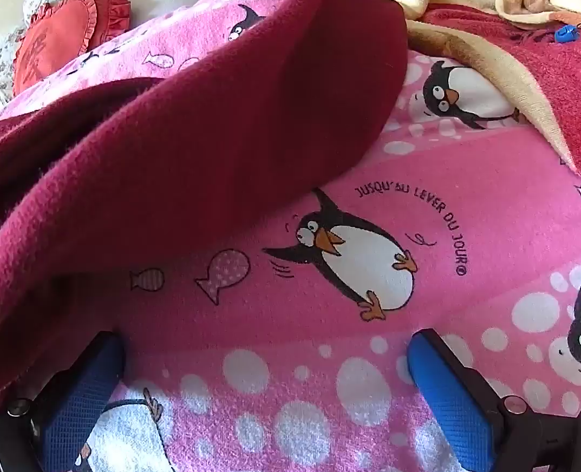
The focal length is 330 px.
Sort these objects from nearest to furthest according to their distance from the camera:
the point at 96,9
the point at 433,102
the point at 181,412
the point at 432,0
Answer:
the point at 181,412, the point at 433,102, the point at 432,0, the point at 96,9

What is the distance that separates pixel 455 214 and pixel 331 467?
3.95 inches

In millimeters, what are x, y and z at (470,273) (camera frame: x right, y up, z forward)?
(66, -13, 109)

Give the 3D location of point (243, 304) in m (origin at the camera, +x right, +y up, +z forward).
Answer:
(-0.015, -0.022, 0.106)

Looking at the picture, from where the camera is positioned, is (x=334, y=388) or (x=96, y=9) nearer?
(x=334, y=388)

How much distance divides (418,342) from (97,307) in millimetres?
112

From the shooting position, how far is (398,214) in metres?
0.124

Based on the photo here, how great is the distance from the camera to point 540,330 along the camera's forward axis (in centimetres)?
9.2

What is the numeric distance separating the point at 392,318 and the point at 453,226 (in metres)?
0.044

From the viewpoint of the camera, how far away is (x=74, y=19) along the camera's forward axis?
0.456m

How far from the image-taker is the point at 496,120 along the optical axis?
138mm

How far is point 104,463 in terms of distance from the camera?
8.2 cm

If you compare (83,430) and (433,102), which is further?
(433,102)

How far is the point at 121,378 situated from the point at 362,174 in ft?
0.396

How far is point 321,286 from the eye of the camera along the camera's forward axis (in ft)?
0.363

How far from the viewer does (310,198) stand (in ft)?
0.426

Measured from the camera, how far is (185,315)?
0.339 feet

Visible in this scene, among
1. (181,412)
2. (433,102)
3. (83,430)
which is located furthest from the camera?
(433,102)

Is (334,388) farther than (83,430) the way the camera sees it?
Yes

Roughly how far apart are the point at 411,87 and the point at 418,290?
96mm

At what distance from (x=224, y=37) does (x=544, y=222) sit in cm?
19.2

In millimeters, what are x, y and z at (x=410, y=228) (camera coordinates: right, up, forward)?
(46, 3, 121)

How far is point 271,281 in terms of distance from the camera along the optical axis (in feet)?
0.363
